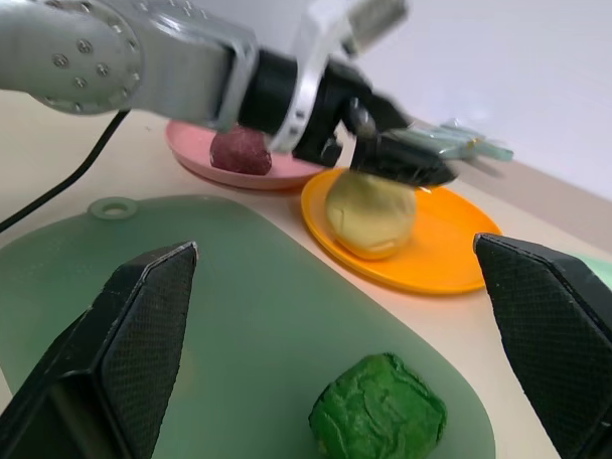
### What's the camera depth reading for the point at (81,18)?
about 0.165 m

### Which of the two, the point at (398,250) or the point at (309,190), is further from the camera?
the point at (309,190)

### Distance from the point at (586,299) to the point at (398,250)?
about 0.263 m

### Let me know the depth of the point at (586,299).
about 0.066 m

### How far off is the point at (135,352) from whoever took this picture?
about 0.065 m

### In this image, which is closer: the point at (306,43) or the point at (127,337)?
the point at (127,337)

